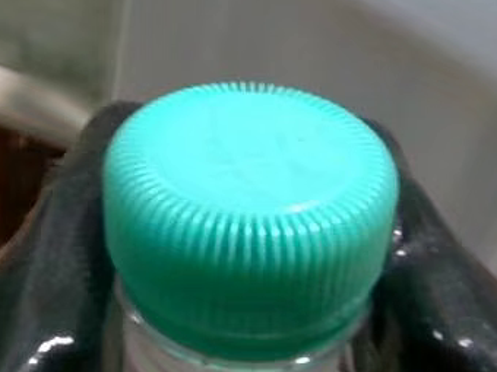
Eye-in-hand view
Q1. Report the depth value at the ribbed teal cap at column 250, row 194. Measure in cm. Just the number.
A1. 5.8

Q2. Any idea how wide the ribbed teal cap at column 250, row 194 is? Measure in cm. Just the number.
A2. 3.0

